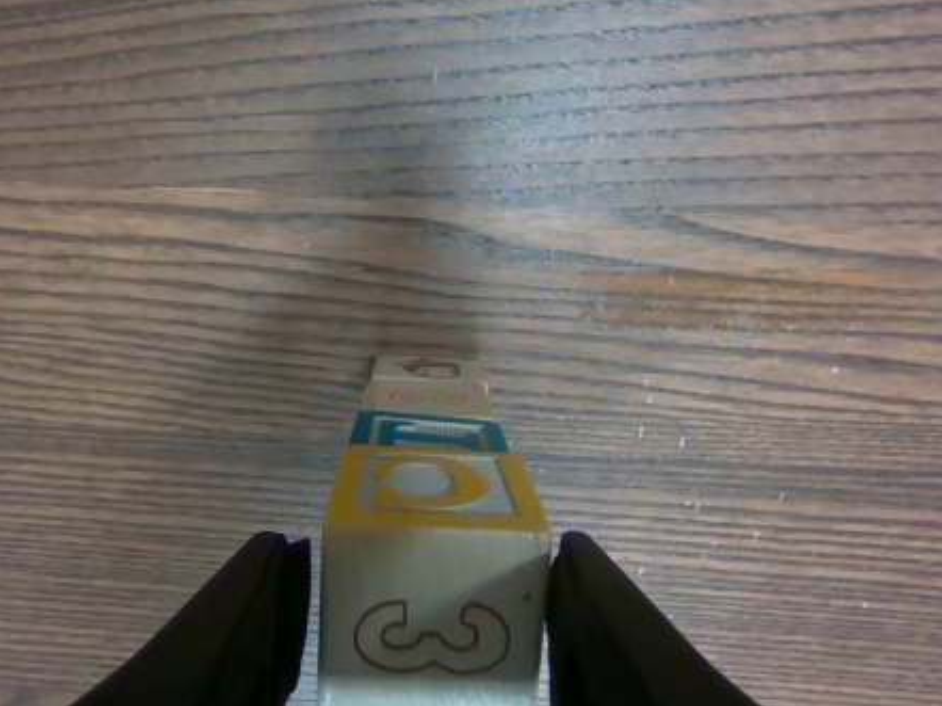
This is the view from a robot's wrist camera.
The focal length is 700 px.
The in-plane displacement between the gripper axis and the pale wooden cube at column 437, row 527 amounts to 5mm right and 13mm up.
